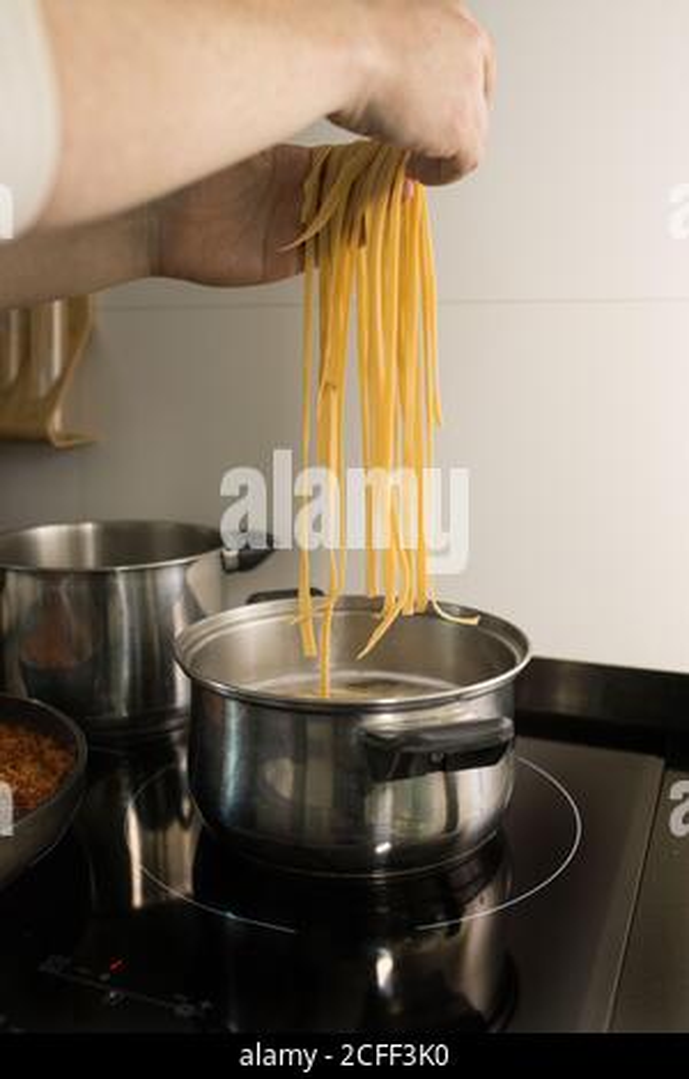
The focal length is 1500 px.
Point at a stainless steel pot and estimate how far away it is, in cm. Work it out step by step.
Pixel: (352, 742)
Edges: (191, 733), (508, 742)
Size in the image = √((508 - 191)² + (742 - 733)²) = 317 px
Actual size ≈ 16.8 cm
Distance = focal length · actual size / size in the image = 1500 · 16.8 / 317 = 79.5 cm
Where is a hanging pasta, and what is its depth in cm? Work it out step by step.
Pixel: (393, 377)
Edges: (329, 694), (366, 143)
Size in the image = √((366 - 329)² + (694 - 143)²) = 552 px
Actual size ≈ 31.2 cm
Distance = focal length · actual size / size in the image = 1500 · 31.2 / 552 = 84.8 cm
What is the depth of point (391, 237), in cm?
82.6
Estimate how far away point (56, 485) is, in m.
1.175
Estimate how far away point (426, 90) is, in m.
0.717
